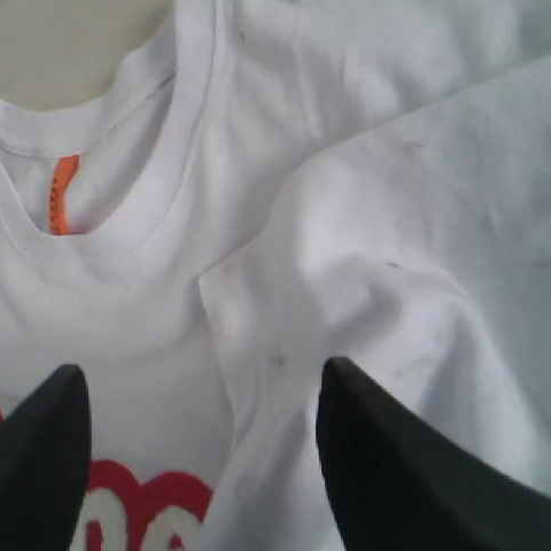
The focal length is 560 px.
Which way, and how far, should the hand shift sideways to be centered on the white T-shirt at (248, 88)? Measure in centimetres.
Right: 1.6 centimeters
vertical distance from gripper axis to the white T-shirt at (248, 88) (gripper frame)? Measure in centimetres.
Up: 5.9 centimeters
